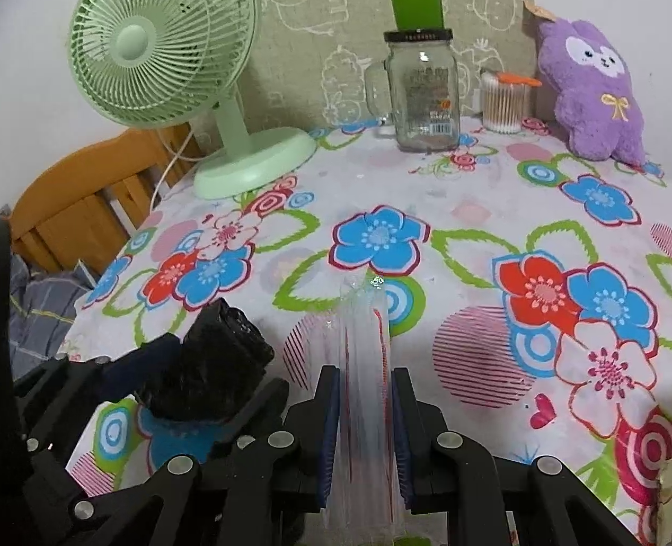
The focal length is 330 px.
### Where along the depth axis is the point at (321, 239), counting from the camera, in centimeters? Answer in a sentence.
The distance between the lens and the point at (321, 239) is 25.9 centimeters.

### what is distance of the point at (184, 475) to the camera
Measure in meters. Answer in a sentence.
Measured from the camera, the point at (184, 475) is 0.061 meters away.

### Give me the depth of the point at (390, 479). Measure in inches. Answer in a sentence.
The range from the camera to the point at (390, 479) is 4.0 inches.

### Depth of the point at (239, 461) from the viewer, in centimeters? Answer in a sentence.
The z-distance from the camera to the point at (239, 461) is 6.8 centimeters.

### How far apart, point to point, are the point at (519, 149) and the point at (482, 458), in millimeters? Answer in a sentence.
The segment joining the point at (519, 149) and the point at (482, 458) has a length of 362 millimeters.

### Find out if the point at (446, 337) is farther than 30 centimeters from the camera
no

